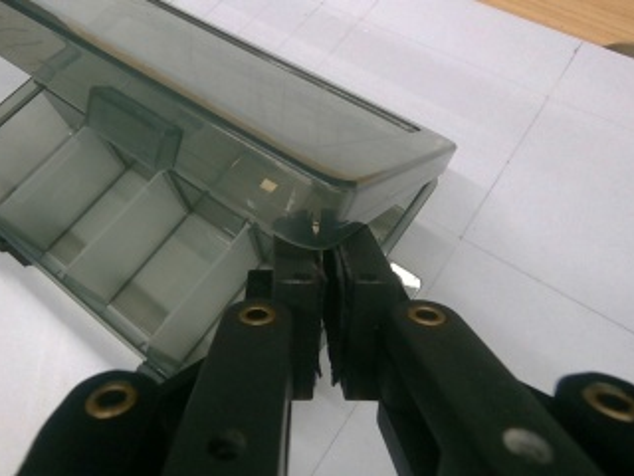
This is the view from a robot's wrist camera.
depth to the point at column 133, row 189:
22.6 cm
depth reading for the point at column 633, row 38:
26.7 cm
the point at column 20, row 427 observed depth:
18.0 cm
